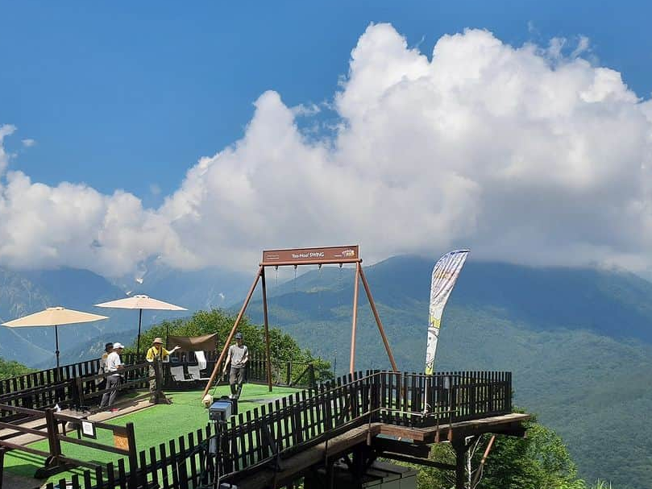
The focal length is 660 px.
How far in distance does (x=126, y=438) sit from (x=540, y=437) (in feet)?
156

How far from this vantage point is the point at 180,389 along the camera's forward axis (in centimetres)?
1930

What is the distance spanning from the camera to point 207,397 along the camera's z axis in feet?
53.4

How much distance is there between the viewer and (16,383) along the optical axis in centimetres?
1660

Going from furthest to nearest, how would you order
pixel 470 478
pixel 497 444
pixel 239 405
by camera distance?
pixel 497 444
pixel 470 478
pixel 239 405

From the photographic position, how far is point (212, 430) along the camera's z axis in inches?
410

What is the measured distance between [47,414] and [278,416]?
381cm

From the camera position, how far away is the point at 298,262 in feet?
56.7

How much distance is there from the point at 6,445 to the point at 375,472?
7.39 m

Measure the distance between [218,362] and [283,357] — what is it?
133ft

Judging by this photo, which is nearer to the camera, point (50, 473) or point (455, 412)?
point (50, 473)

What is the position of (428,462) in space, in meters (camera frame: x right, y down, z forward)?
(2.31, 4.92, 14.81)

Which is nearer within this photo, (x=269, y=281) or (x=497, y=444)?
(x=269, y=281)

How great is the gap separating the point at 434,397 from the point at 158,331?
50.2 m

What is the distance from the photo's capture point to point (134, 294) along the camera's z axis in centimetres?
2104

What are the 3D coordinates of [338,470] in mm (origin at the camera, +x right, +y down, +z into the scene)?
(279, 4894, 14134)

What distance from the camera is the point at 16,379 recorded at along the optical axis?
52.7 feet

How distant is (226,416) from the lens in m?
9.43

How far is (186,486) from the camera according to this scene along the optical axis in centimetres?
923

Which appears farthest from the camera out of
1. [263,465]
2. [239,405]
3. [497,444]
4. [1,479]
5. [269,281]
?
[497,444]

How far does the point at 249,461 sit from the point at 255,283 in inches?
333

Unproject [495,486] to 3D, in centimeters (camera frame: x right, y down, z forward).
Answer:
(1053, 1512, 4085)

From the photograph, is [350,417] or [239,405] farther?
[239,405]
